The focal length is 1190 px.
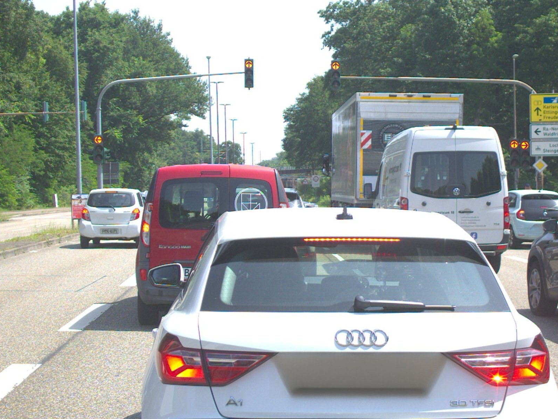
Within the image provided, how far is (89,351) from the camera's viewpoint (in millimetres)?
11261

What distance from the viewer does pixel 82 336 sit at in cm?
1225

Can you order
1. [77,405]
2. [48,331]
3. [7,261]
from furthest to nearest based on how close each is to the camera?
[7,261], [48,331], [77,405]

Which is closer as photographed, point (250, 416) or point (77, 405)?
point (250, 416)

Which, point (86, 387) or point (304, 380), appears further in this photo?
point (86, 387)

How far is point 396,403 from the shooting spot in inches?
176

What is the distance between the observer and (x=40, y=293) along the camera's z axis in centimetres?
1730

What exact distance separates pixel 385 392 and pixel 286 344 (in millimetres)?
427

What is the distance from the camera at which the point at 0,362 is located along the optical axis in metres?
10.4

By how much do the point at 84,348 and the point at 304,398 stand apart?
7206 millimetres

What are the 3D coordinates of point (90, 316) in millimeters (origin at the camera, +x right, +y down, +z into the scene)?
(-2222, 1257, 14112)

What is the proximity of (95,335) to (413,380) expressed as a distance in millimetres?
8319

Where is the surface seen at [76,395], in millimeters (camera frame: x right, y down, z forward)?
(-1487, 1359, 8796)

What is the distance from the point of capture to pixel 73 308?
15.2 meters

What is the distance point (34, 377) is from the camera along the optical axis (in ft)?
31.5

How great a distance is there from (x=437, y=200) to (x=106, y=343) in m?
10.2

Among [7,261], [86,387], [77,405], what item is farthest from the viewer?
[7,261]

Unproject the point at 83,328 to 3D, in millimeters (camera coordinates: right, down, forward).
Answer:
(-2117, 1280, 12914)

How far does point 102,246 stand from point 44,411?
74.9ft

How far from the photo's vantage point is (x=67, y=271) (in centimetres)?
2171

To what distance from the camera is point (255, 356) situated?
4462mm

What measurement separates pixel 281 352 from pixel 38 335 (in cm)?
826

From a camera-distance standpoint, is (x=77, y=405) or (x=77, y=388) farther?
(x=77, y=388)
